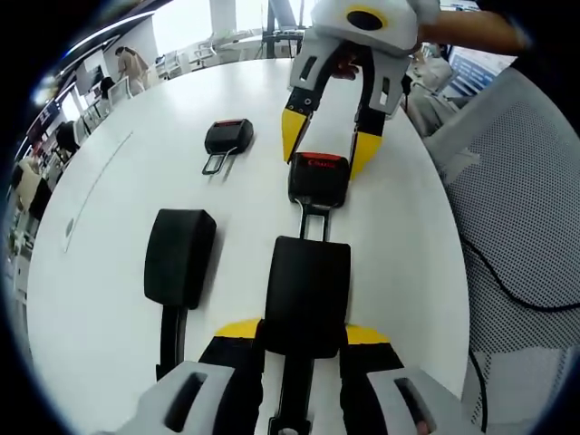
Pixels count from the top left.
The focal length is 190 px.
What distance separates the point at (168, 172) from the camera? [millimetres]
187 mm
What distance separates the point at (246, 218) from the camera? [millimetres]
160 mm
What distance separates the point at (197, 123) from the camera? [millimetres]
235 mm
What distance separates the point at (262, 323) from the camera? [millimetres]
98 mm
What distance separates the point at (301, 114) from the camera? [millimetres]
142 mm
What distance separates the point at (407, 349) from the camera? [millimetres]
113 mm
At what distance from the camera does the point at (414, 178) appear? [millimetres]
191 mm
Measure the point at (414, 178) to the point at (407, 349), straight line. [millimetres]
182 mm
